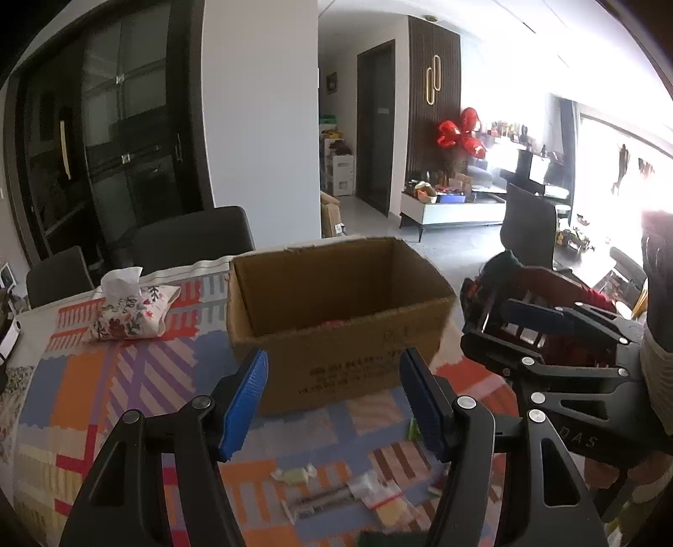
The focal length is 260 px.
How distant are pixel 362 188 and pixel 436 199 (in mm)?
1524

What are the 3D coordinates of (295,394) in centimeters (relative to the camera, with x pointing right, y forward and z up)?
(-4.1, 26.5, -11.9)

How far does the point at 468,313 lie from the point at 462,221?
2131 millimetres

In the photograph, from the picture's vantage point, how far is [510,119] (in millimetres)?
2148

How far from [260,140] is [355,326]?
123.6cm

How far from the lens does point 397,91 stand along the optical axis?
1.952 m

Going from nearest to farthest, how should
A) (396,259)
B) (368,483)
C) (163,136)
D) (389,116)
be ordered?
(368,483), (396,259), (163,136), (389,116)

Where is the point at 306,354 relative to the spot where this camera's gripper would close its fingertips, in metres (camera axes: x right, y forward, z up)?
(-0.024, 0.095, -0.026)

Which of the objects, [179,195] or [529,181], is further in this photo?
[529,181]

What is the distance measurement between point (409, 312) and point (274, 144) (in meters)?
1.240

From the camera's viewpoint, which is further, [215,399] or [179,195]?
[179,195]

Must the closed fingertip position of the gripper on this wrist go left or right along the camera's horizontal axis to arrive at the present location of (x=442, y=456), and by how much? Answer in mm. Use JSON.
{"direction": "right", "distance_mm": 33}

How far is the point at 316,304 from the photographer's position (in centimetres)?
38.0

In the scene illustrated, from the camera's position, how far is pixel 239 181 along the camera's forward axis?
3.925ft

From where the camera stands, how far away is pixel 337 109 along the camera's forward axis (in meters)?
3.304

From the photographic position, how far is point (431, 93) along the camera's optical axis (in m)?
1.778

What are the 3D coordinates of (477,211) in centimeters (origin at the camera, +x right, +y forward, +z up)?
(151.9, 234.0, 79.2)

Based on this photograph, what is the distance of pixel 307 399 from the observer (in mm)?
279

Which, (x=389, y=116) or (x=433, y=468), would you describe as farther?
(x=389, y=116)

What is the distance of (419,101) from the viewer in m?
1.856

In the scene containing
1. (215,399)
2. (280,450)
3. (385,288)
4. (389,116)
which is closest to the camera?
(215,399)

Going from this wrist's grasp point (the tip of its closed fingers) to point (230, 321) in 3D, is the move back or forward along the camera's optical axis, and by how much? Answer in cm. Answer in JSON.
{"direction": "forward", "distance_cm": 8.4}

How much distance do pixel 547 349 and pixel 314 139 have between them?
1.345m

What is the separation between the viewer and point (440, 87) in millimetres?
1747

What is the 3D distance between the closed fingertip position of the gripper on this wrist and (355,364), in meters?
0.137

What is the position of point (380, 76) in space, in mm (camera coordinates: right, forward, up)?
(542, 2238, 2437)

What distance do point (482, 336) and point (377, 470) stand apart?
8.19 inches
